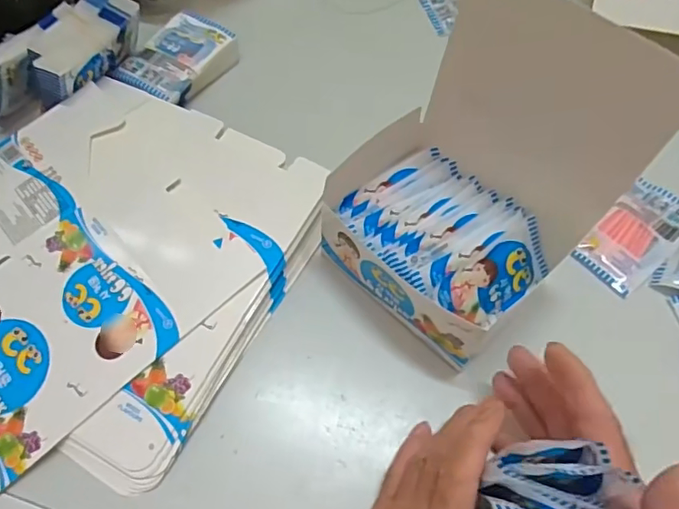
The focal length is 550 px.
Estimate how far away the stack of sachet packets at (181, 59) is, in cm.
51.4
